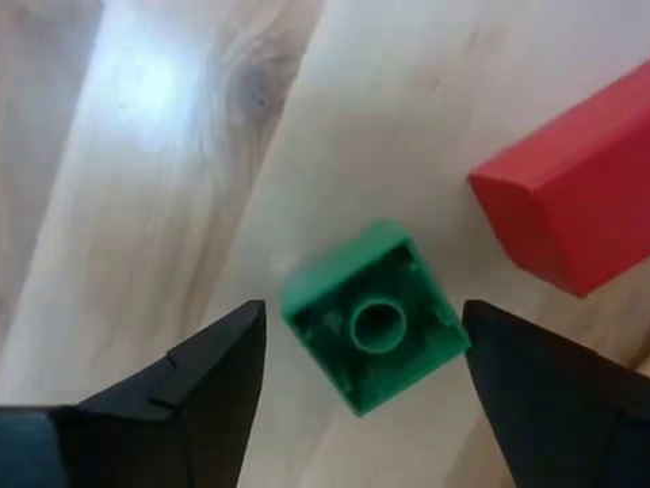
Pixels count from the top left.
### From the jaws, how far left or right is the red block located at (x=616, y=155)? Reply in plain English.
Roughly 5.1 centimetres to the right for the red block located at (x=616, y=155).

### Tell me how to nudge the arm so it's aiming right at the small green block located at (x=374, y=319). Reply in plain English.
0.3 centimetres to the right and 0.4 centimetres up in the tool frame.

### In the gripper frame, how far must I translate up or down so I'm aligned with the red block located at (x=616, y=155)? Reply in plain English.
Approximately 4.3 centimetres up.

